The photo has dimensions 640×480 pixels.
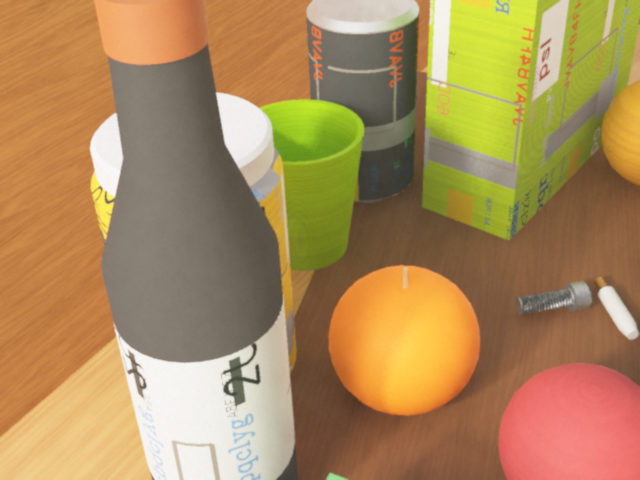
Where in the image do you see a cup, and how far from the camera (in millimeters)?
(318, 180), 457 millimeters

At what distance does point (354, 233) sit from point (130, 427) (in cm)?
18.7

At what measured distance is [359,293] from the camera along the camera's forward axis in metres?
0.393

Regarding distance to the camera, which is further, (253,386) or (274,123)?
(274,123)

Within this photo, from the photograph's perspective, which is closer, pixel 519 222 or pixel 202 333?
pixel 202 333

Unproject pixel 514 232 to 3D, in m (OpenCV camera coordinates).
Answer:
(0.117, -0.004, 0.520)

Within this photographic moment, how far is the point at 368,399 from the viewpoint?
0.390 meters

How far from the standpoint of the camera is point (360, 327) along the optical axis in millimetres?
382

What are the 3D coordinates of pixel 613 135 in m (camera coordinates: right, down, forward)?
(0.181, -0.065, 0.535)

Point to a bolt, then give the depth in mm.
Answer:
(556, 299), 459 mm

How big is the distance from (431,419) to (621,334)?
4.63 inches

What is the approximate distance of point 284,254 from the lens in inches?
15.34

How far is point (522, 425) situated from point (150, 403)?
0.470 feet

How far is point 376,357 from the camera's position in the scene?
1.234 feet

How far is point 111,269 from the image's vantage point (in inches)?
10.95

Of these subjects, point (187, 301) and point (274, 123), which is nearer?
point (187, 301)

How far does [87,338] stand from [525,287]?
0.508 m

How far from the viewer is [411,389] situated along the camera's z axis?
0.377 meters

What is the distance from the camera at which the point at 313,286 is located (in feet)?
1.613
